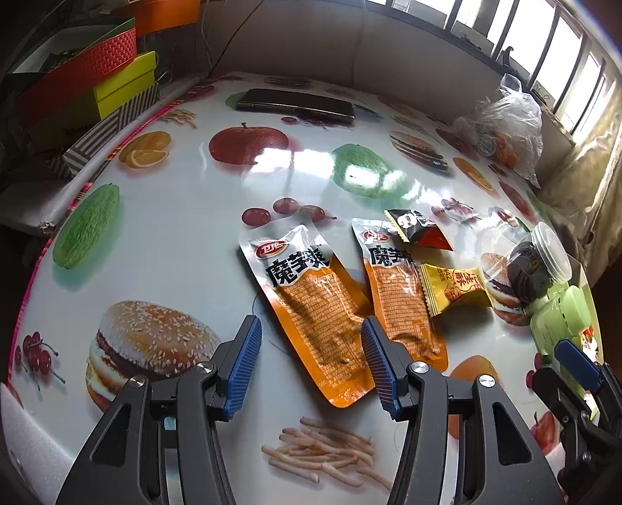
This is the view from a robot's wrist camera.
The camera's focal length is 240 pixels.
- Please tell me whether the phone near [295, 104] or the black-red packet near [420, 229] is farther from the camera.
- The phone.
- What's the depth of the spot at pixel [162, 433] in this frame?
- 0.056 meters.
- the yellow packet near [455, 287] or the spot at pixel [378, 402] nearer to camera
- The spot at pixel [378, 402].
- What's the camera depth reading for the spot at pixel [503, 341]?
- 0.146 meters.
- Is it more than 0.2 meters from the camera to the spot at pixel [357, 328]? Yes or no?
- No.
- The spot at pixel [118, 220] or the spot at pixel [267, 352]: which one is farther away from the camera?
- The spot at pixel [118, 220].
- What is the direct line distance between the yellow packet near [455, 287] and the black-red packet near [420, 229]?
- 0.050 meters.
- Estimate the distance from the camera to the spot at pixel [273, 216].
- 0.172 meters.
